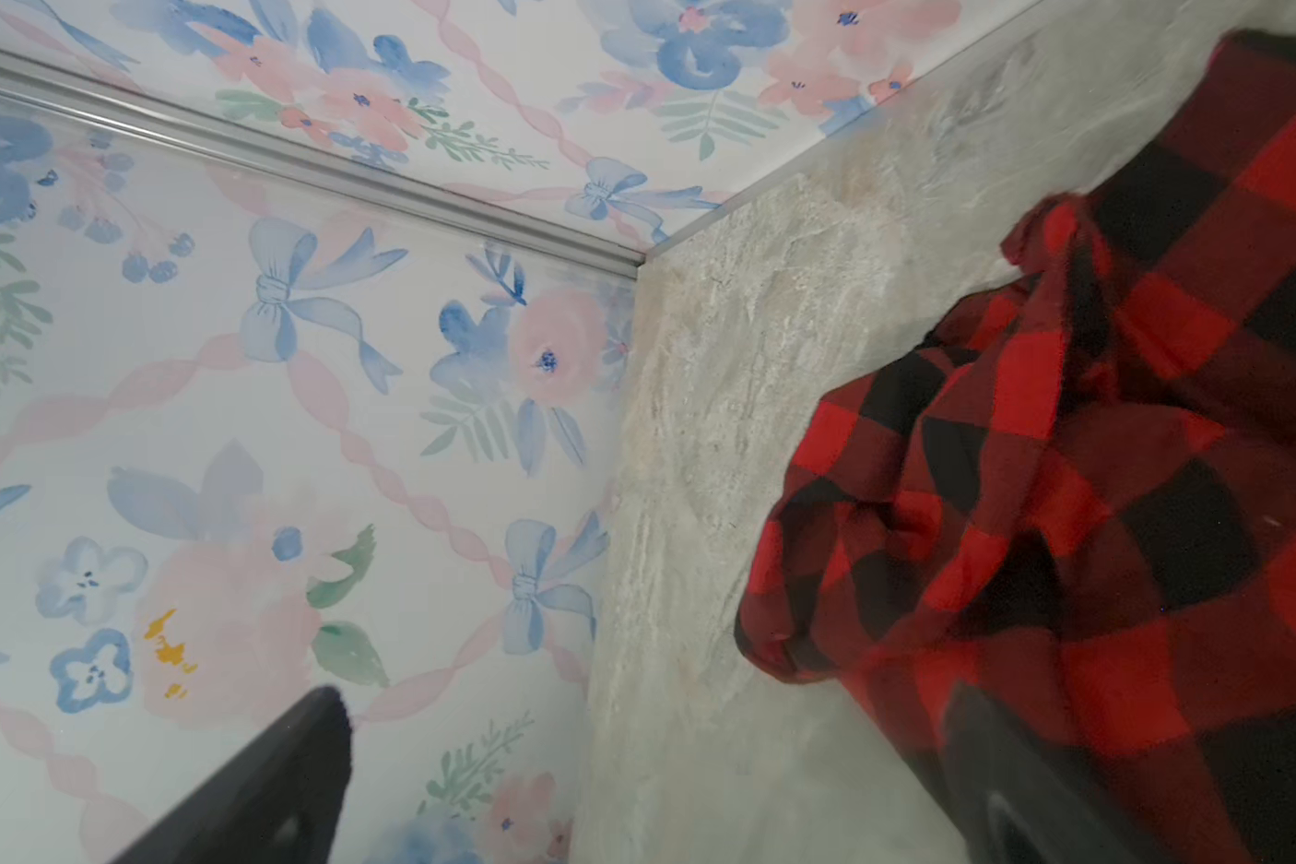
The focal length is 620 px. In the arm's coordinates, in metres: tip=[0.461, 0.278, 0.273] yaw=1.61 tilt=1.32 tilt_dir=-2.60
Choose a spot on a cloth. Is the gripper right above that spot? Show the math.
Cloth: pixel (1195, 501)
Going straight down, the gripper lands at: (1272, 738)
Gap right in the picture ≈ -0.001 m
Gap up in the picture ≈ 0.069 m
Picture right, in the arm's axes = (cos(yaw), sin(yaw)) = (cos(1.61), sin(1.61)) = (-0.039, 0.999)
Picture up, in the arm's axes = (-sin(yaw), cos(yaw)) = (-0.999, -0.039)
Move = gap right * picture right + gap up * picture up = -0.001 * (-0.039, 0.999) + 0.069 * (-0.999, -0.039) = (-0.069, -0.004) m
Target = tip + move = (0.461, 0.278) + (-0.069, -0.004) = (0.392, 0.274) m
Distance to move = sqrt((-0.069)^2 + (-0.004)^2) = 0.069 m
Lined up (within 0.02 m)? 0.069 >= 0.02, so no
